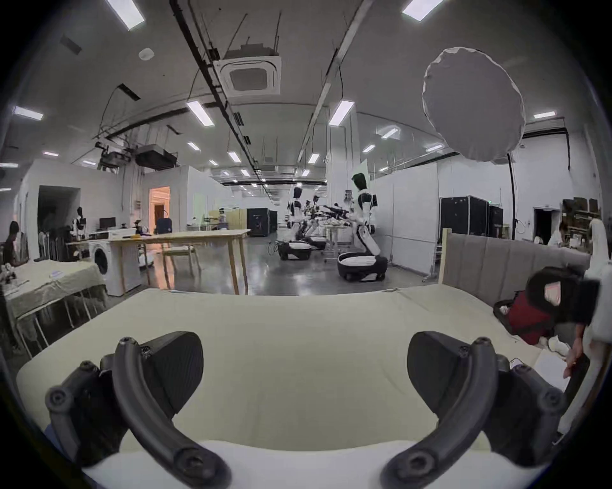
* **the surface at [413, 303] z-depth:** 0.79 m
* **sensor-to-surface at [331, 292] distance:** 2.14 m
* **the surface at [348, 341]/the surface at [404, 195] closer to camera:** The surface at [348, 341]
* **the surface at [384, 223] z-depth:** 3.34 m
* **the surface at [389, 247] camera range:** 3.24 m
